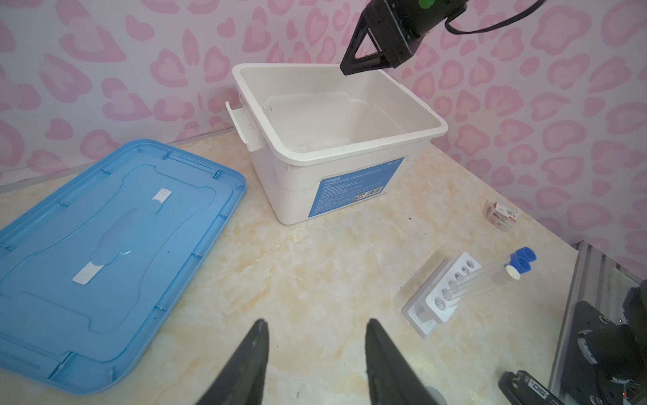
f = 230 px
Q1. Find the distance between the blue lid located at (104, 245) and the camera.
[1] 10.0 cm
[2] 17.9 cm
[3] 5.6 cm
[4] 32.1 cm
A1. 4

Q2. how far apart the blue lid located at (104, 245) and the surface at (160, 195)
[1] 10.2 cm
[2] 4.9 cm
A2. 1

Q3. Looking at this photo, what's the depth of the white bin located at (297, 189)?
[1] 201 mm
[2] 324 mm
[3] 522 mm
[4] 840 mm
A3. 2

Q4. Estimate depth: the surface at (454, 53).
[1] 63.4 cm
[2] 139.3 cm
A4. 1

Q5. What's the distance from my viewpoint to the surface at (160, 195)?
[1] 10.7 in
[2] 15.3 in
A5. 2

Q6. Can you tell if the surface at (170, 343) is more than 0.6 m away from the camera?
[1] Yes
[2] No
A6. 2

